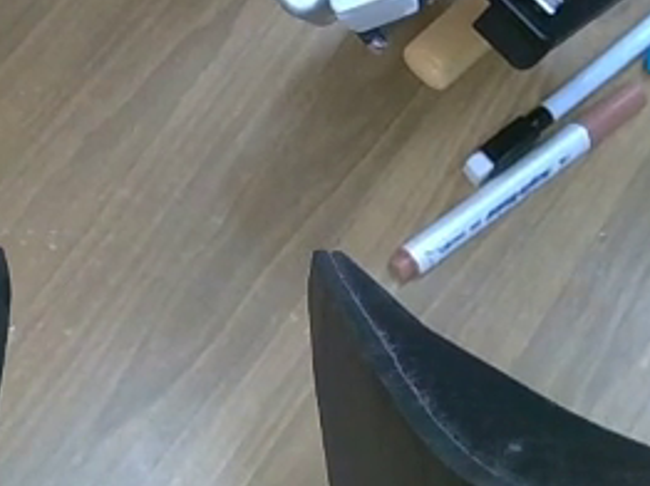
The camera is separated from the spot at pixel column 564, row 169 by 40.1 cm.
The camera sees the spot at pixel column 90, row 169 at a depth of 39.4 cm.
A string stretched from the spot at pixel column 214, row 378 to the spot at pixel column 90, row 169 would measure 9.9 cm.
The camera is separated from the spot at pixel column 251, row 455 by 37.1 cm.
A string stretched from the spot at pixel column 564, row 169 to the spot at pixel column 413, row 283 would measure 7.7 cm.
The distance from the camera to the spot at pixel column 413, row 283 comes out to 38.9 cm.
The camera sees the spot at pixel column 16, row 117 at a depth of 39.8 cm.
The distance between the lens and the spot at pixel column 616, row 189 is 40.0 cm.
